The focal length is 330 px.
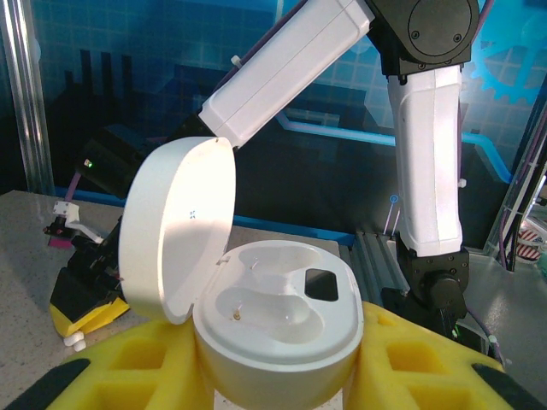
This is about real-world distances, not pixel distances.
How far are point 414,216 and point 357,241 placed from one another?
1.155ft

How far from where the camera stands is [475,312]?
0.52 m

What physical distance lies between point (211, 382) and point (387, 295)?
0.49 metres

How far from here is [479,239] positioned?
72.3 cm

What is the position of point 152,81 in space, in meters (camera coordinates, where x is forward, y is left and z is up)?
(0.668, 0.244, 0.248)

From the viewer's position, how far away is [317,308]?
73 millimetres

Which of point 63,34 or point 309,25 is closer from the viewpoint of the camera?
point 309,25

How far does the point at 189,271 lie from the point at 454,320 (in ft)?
1.29

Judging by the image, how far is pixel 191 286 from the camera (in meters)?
0.08

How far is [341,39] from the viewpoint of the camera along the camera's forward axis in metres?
0.29

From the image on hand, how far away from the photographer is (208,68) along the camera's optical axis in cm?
64.8

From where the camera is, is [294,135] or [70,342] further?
[294,135]

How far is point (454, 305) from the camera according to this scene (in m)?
0.37

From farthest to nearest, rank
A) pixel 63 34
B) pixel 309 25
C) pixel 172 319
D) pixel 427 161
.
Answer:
pixel 63 34 → pixel 427 161 → pixel 309 25 → pixel 172 319

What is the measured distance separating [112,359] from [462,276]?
39.3 cm

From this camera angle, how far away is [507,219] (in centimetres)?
66.7

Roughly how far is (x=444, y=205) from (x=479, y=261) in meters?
0.43

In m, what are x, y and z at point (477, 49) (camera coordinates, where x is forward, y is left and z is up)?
(0.593, -0.367, 0.279)

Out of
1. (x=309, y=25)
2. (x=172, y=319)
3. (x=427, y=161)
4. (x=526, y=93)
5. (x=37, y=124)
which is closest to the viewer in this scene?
(x=172, y=319)

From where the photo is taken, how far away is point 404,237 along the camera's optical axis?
38.7cm

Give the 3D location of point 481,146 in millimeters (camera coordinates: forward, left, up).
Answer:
(653, -412, 115)

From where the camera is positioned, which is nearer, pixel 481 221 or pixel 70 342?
pixel 70 342
